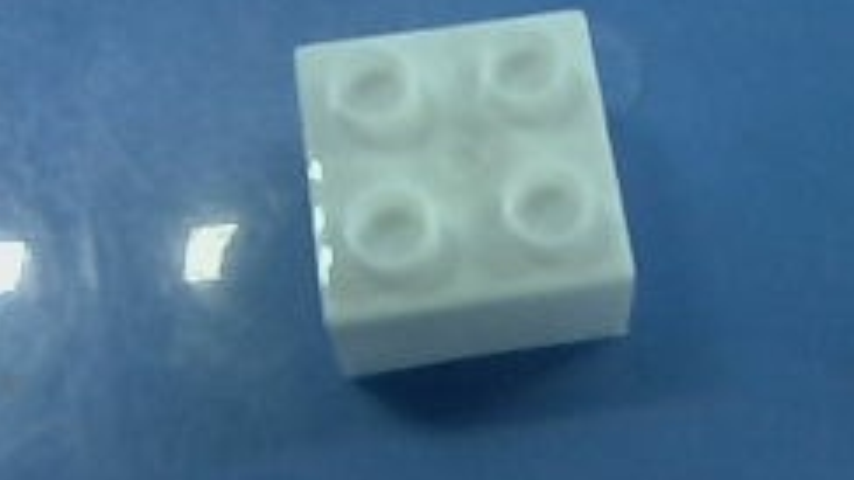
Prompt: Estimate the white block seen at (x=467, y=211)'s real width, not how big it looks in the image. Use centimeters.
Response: 3.1 cm wide.

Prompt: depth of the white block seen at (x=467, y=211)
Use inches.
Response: Estimated at 6.6 in.

